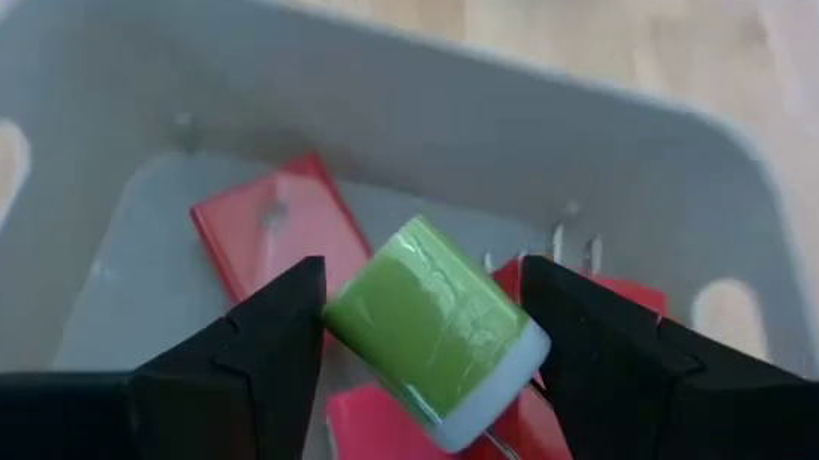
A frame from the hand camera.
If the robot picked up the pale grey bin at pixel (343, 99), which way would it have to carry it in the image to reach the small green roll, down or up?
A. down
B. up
A
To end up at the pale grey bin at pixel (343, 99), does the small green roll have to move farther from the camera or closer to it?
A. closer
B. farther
B
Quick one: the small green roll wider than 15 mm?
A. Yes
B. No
A
